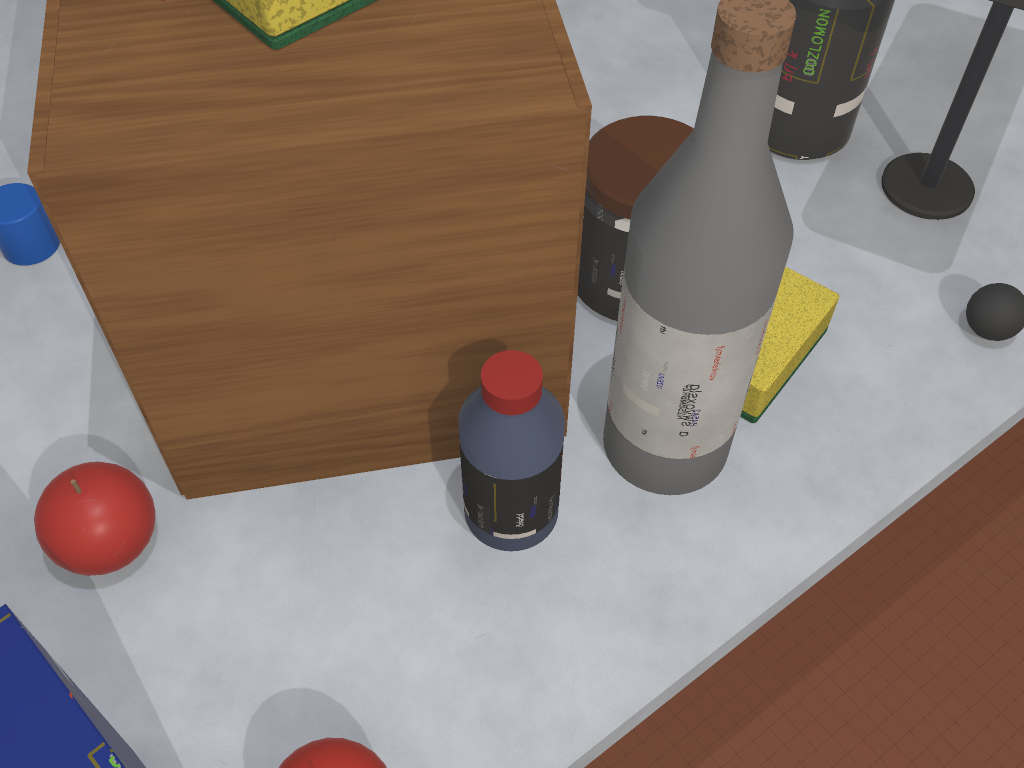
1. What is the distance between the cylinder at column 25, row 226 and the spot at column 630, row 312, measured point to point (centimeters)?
~42.5 cm
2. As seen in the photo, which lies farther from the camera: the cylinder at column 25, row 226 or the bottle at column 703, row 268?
the cylinder
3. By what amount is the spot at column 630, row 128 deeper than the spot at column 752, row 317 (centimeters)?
~15.0 cm
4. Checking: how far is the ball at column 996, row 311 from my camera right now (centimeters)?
~68.1 cm
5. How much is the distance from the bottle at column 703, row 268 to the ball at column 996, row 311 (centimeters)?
~29.2 cm
